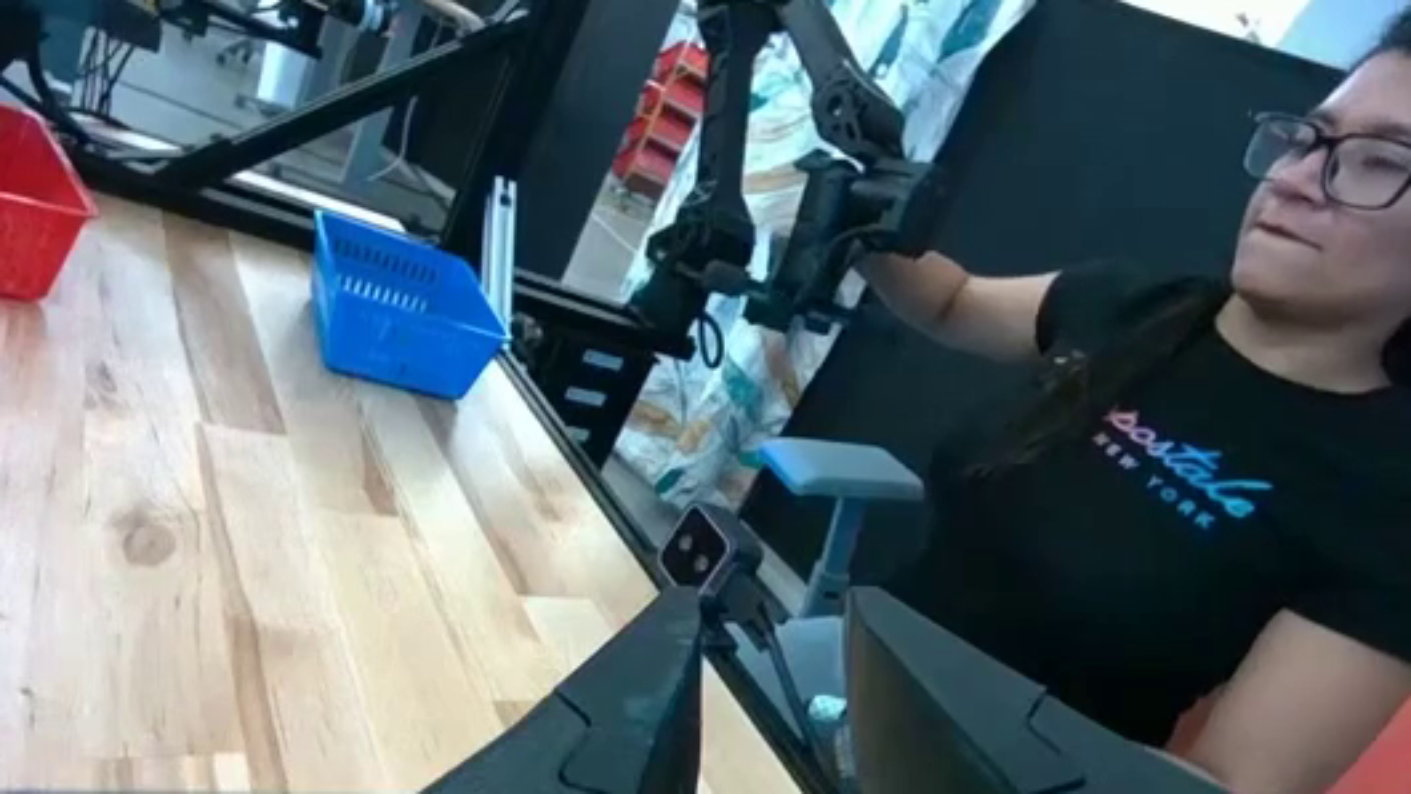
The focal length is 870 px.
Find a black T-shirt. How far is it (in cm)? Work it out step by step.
Pixel: (1257, 496)
Edge pixels: (1150, 373), (1229, 672)
Apparent size = sqrt((1229 - 1150)^2 + (672 - 373)^2) = 309 px
Real size ≈ 20.5 cm
Distance from the camera = focal length * real size / apparent size = 870 * 20.5 / 309 = 57.7 cm
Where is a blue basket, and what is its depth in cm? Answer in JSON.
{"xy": [405, 318], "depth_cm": 52.6}
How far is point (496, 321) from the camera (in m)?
0.58
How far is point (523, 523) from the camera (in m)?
0.49
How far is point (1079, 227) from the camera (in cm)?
188.0
